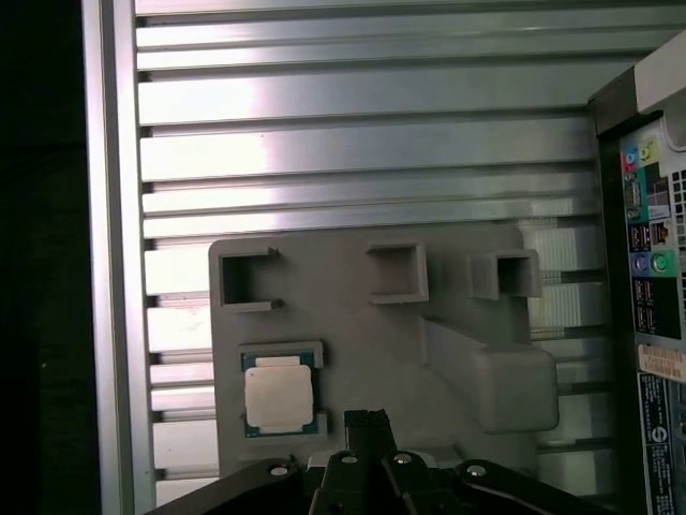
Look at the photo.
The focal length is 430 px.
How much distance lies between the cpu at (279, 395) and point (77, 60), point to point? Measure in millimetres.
1255
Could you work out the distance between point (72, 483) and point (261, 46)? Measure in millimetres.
1267
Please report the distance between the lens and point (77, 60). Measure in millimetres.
1131
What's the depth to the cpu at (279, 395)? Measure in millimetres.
273
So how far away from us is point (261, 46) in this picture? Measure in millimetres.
303
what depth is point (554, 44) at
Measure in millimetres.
307
